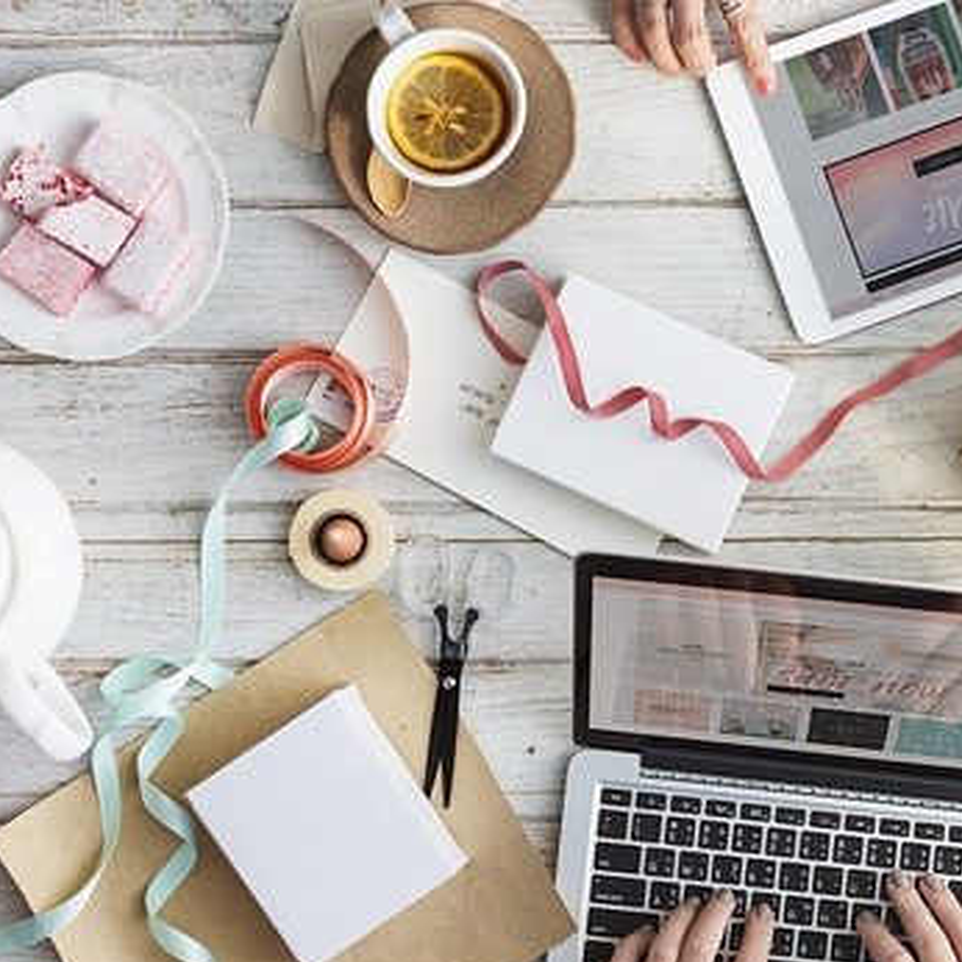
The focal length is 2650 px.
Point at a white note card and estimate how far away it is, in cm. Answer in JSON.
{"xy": [474, 410], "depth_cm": 144.6}
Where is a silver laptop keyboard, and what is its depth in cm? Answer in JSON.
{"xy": [829, 885], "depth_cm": 143.0}
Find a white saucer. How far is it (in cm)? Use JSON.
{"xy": [59, 137], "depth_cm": 143.3}
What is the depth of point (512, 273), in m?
1.45
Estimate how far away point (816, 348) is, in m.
1.45
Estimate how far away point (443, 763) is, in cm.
144.0
